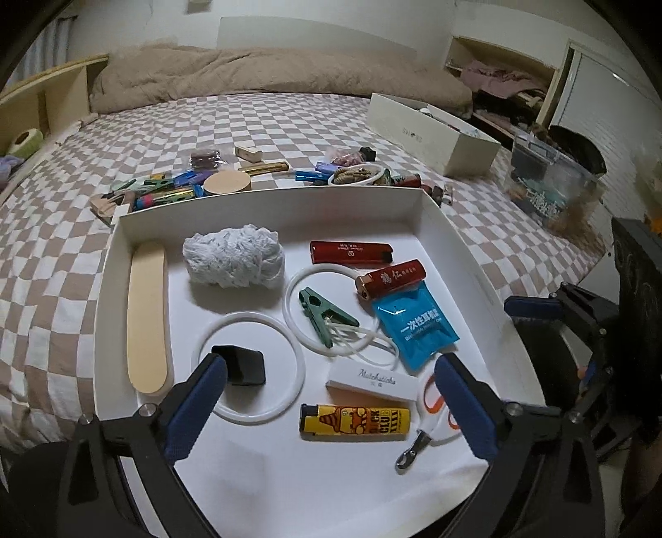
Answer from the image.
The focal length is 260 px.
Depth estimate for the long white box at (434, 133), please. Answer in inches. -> 18.5 in
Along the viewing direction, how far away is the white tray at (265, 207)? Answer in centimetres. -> 21.7 cm
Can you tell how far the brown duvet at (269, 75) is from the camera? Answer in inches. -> 30.4 in
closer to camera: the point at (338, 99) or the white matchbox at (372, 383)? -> the white matchbox at (372, 383)
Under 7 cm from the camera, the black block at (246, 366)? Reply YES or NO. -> NO
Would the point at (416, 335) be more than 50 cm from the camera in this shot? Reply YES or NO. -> NO
